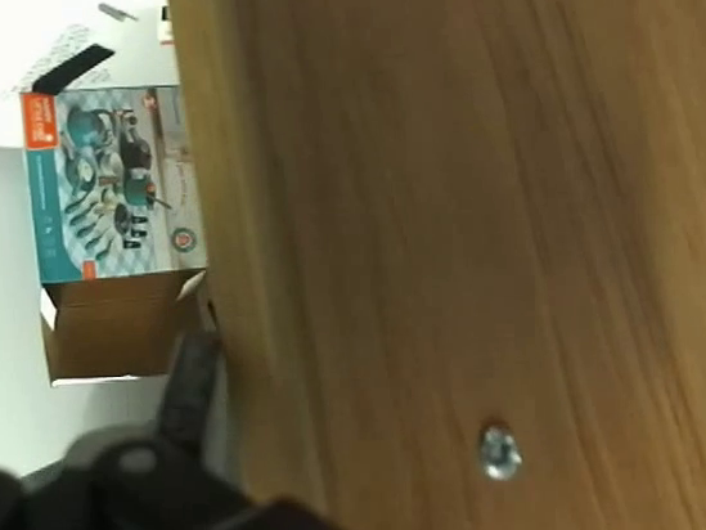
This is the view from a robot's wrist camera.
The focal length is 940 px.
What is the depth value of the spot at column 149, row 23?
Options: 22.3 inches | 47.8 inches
47.8 inches
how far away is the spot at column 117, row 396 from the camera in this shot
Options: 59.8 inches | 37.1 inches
59.8 inches
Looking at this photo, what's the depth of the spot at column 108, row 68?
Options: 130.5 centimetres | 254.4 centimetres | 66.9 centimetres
130.5 centimetres
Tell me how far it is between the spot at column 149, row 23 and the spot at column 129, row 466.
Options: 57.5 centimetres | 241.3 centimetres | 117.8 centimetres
117.8 centimetres
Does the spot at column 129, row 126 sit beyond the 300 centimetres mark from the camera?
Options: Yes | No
No
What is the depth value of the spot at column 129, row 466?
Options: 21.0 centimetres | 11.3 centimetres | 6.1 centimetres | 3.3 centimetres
11.3 centimetres
